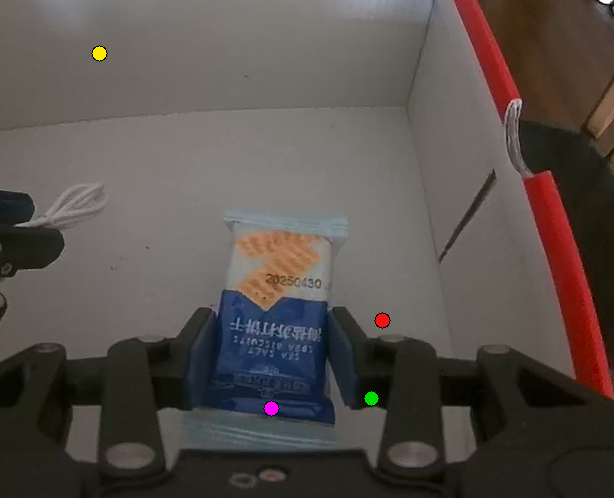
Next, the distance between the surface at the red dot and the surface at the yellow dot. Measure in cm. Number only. 19
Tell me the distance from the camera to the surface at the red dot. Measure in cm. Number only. 22
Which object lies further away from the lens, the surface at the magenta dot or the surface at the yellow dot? surface at the yellow dot
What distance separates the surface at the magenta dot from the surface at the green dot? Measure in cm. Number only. 4
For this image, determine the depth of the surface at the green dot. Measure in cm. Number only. 10
